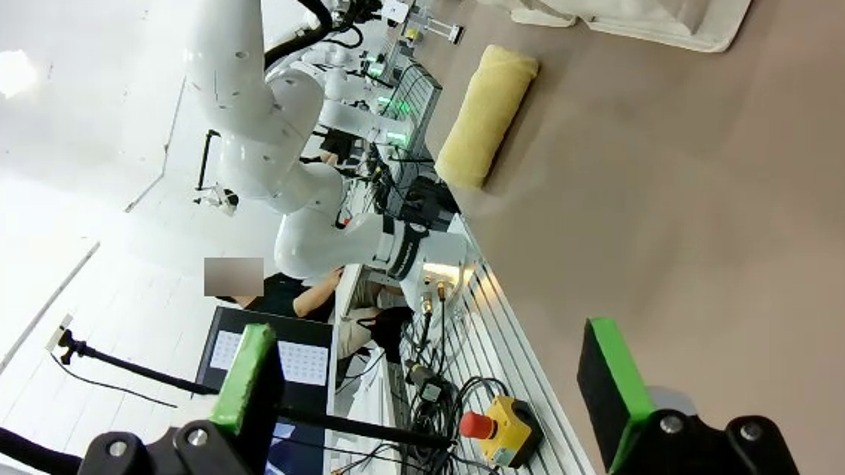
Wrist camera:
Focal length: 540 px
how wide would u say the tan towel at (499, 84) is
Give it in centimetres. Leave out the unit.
7.0

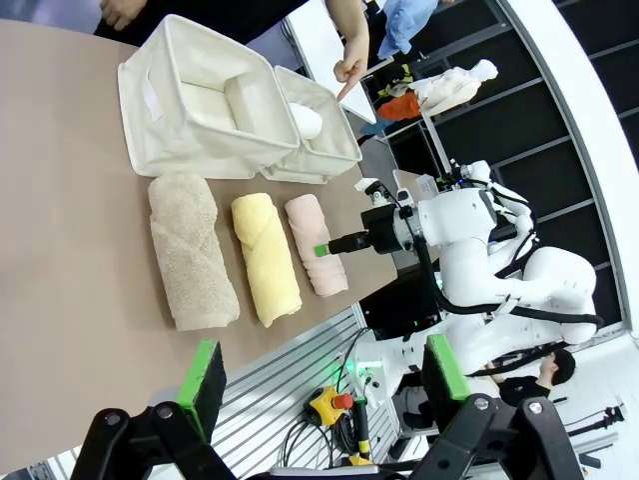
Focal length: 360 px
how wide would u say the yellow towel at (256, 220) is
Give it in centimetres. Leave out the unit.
7.4

